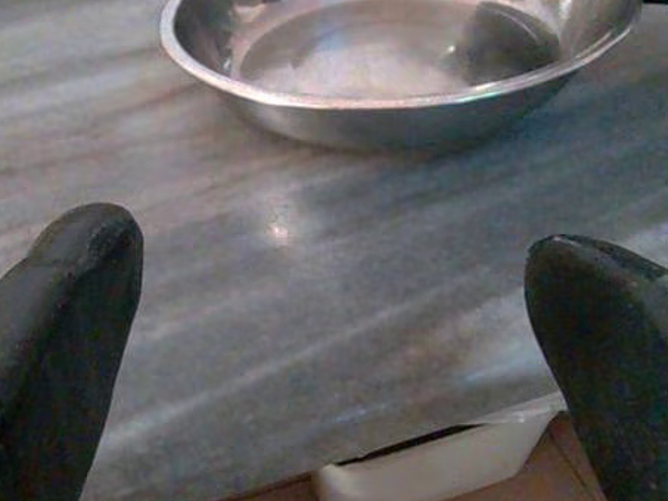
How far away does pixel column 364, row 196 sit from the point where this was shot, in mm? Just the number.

173

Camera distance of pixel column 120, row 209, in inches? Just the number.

3.6

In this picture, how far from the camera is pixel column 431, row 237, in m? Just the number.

0.160

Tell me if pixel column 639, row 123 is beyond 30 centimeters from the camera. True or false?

False.

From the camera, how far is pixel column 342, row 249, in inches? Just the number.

6.2

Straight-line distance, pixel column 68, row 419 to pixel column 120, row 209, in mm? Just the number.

34

